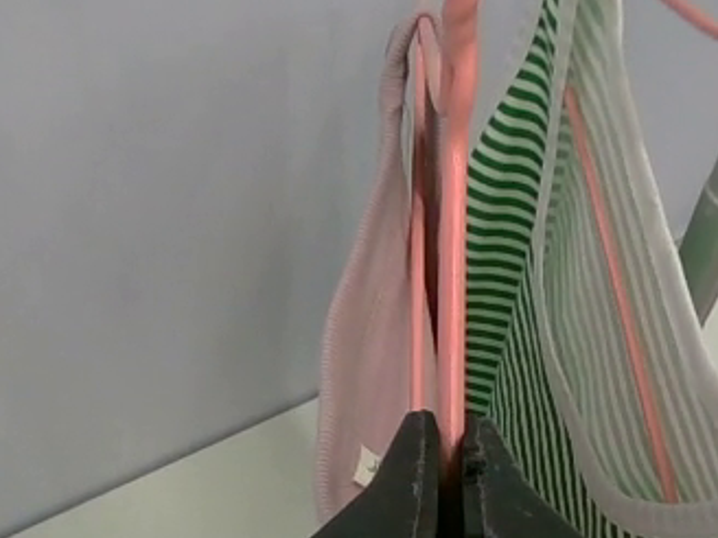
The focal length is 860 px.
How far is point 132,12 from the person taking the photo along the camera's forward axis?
374 millimetres

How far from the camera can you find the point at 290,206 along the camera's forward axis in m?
0.497

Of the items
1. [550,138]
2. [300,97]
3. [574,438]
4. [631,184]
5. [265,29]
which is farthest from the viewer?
[300,97]

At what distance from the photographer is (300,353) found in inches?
23.67

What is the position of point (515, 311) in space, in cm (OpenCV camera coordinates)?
(7.6, 2.1, 40.8)

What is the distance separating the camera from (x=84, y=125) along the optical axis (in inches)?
15.72

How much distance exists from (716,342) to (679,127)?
7.19 inches

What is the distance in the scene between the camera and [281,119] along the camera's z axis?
0.451 meters

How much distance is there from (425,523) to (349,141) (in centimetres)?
40.3

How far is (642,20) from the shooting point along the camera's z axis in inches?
21.29

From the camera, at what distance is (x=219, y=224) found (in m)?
0.480

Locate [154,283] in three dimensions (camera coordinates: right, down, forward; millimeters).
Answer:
(-110, 9, 485)

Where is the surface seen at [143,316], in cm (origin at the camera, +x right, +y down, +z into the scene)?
(-12.0, 2.7, 49.9)

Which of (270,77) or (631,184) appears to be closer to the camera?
(631,184)

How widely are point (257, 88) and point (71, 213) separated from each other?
0.107m

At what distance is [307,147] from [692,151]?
373 millimetres

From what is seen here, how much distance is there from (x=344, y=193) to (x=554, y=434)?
0.214 m

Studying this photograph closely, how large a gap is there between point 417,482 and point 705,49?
578mm

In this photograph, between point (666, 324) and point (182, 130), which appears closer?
point (666, 324)

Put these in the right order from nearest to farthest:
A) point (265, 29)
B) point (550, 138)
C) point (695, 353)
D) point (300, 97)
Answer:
point (695, 353), point (550, 138), point (265, 29), point (300, 97)

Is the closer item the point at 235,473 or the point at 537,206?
the point at 537,206

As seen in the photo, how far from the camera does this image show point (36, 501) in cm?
56.8

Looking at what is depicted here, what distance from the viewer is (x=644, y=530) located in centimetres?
26.8
